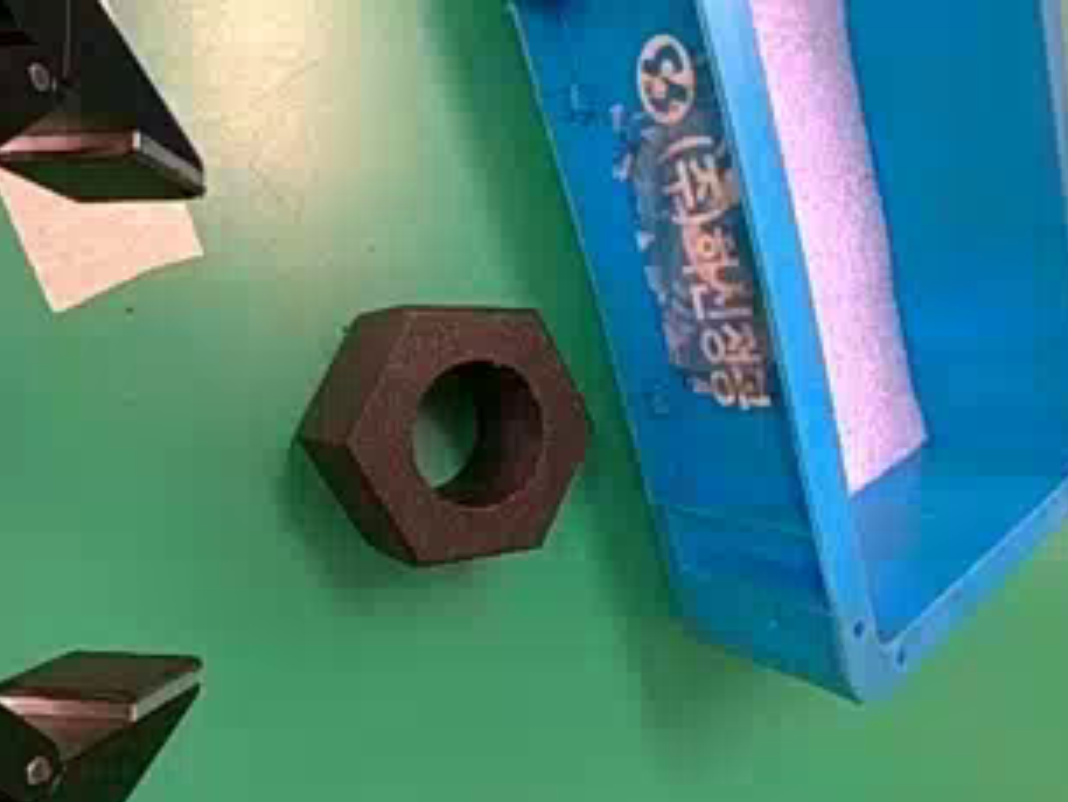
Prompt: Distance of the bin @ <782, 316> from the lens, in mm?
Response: The depth is 256 mm.

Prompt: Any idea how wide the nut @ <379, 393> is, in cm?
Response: Roughly 10.0 cm.

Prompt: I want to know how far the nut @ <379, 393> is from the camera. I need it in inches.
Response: Somewhere near 9.4 in.

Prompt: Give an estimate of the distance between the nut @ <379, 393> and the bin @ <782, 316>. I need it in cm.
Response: Close to 13.6 cm.

